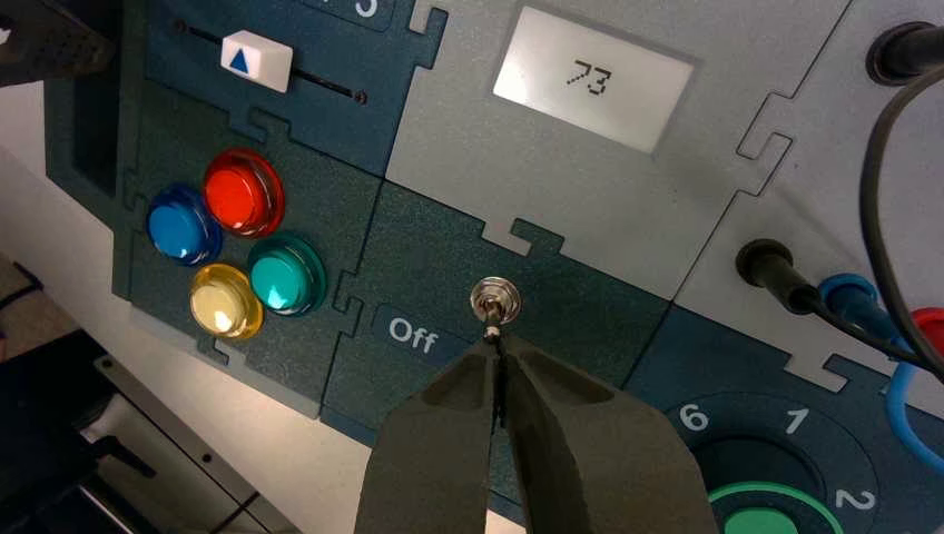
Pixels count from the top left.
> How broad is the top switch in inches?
0.6 inches.
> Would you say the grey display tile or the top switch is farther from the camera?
The top switch.
